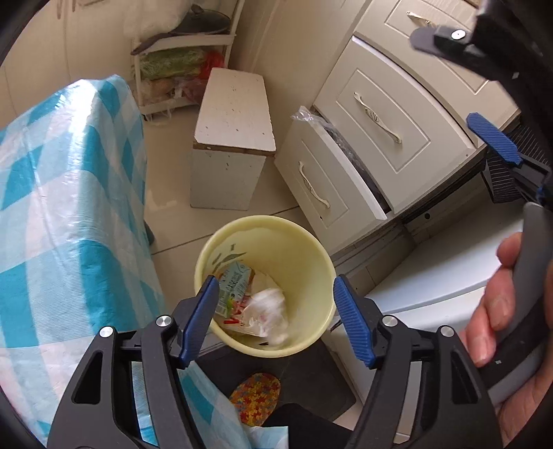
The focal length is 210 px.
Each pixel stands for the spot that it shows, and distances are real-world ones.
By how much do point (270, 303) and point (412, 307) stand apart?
288mm

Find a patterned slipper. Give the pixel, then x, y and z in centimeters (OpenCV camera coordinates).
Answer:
(256,397), at (-4.1, 37.9, 35.1)

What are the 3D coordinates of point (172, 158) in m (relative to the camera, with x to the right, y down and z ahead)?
(-0.341, -0.222, 0.629)

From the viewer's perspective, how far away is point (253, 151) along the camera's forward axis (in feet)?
1.32

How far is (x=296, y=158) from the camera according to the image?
1.753 feet

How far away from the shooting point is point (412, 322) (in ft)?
0.82

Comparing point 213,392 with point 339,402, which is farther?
point 339,402

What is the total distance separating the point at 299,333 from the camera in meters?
0.34

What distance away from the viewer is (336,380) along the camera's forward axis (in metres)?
0.47

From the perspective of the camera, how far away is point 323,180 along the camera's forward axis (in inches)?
18.82

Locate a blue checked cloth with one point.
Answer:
(66, 207)

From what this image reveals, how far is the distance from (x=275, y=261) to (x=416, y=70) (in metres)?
0.47

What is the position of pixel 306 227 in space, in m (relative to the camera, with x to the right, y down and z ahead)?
(0.099, 0.008, 0.671)

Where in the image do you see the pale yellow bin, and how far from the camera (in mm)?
[304, 263], 384 mm

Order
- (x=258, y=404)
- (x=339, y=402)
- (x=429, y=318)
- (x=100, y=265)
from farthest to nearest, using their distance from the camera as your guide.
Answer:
(x=339, y=402) > (x=258, y=404) > (x=429, y=318) > (x=100, y=265)

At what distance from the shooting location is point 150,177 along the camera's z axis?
1.883 feet

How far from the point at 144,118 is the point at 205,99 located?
0.44 metres

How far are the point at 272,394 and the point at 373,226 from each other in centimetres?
43.4

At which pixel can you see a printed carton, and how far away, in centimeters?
[232,283], 43.0 centimeters

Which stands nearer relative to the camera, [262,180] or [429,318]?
[429,318]

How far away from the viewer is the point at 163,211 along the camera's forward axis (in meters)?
0.55
